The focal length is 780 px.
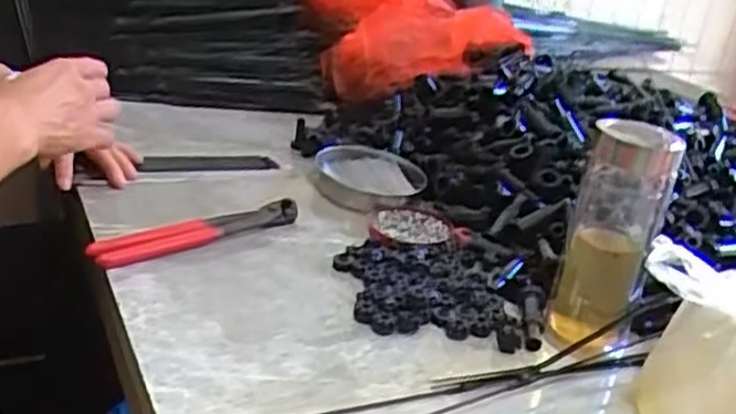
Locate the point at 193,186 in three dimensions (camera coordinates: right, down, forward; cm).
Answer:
(-18.6, -2.2, 83.8)

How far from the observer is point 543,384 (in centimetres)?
56.3

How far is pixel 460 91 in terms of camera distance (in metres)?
0.999

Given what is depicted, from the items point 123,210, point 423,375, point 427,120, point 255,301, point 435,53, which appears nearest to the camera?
point 423,375

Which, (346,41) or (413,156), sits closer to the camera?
(413,156)

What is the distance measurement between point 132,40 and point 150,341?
0.707 meters

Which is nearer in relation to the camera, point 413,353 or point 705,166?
point 413,353

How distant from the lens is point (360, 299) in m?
0.624

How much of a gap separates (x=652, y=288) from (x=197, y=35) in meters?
0.697

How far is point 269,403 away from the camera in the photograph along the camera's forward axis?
0.509 meters

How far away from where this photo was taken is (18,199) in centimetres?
92.4

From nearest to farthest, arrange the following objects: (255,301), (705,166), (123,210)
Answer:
(255,301) → (123,210) → (705,166)

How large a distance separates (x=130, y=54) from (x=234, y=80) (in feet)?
0.597

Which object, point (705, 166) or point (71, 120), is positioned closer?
point (71, 120)

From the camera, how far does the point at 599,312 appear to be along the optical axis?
0.598 metres

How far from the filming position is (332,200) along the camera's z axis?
0.810 metres

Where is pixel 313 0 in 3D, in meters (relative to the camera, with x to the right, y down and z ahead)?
(-0.095, -0.356, 1.355)

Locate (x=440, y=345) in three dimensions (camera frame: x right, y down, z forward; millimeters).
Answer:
(56, 107, 603)

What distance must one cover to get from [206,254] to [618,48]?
137.9cm

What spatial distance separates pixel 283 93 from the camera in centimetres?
107.0

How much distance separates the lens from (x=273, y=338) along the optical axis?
58.1cm

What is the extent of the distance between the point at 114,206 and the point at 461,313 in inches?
14.76

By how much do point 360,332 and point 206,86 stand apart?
57.7cm
